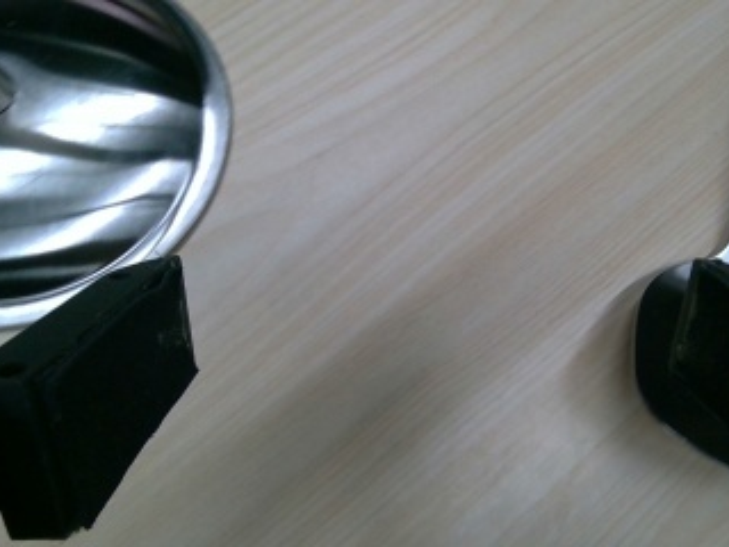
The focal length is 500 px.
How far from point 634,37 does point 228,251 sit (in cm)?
19.1

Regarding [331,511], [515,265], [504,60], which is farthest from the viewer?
[504,60]

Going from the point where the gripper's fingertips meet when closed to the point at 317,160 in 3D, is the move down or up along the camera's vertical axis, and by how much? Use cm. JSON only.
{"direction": "up", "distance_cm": 4.4}

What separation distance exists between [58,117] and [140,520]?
0.140m

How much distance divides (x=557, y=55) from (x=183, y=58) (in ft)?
0.490

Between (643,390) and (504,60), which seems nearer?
(643,390)

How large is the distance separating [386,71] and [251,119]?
2.21 inches

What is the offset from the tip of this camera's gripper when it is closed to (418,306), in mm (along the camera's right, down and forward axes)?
(1, 10, 64)

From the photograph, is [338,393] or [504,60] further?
[504,60]

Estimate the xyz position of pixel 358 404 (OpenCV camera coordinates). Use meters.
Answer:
(-0.002, 0.044, 0.167)

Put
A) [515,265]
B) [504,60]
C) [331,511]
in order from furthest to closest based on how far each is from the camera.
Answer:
[504,60] → [515,265] → [331,511]

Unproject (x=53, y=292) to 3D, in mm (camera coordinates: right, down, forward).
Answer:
(-103, 6, 171)

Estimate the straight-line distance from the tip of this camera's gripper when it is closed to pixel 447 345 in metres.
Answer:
0.067

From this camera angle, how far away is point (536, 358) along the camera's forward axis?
17.1 cm

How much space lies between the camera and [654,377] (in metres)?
0.169

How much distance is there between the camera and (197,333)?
171mm

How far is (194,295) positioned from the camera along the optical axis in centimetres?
17.4

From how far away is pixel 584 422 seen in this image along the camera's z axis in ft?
0.547

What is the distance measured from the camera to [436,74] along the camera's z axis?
197mm

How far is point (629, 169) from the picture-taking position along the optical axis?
0.190 meters

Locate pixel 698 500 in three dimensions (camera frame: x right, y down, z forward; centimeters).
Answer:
(11.5, 7.8, 16.2)

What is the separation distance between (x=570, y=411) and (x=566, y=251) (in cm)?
5.8

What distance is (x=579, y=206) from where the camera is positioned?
18.5cm

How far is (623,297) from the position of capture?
0.177 meters

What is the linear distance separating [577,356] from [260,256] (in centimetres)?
11.8

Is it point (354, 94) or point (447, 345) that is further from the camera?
point (354, 94)

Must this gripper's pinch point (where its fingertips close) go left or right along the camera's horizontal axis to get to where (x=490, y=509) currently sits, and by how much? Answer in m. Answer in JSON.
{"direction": "right", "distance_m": 0.024}
